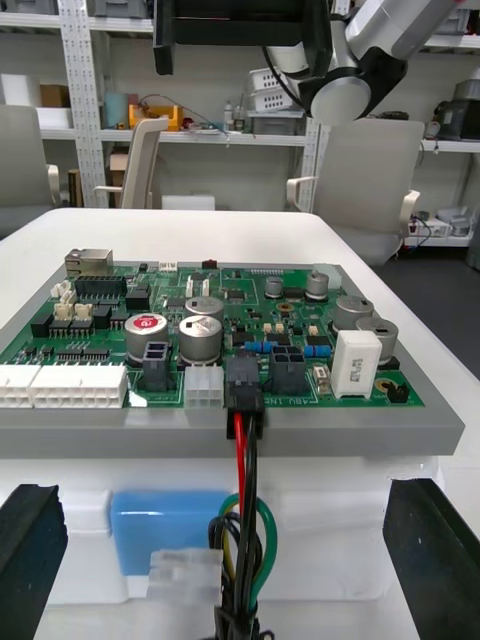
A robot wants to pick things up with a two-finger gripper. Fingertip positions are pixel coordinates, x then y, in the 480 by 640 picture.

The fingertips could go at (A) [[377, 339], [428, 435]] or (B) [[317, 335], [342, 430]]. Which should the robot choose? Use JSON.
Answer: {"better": "B", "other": "slips"}

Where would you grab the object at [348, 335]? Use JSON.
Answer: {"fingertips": [[310, 349], [324, 404]]}

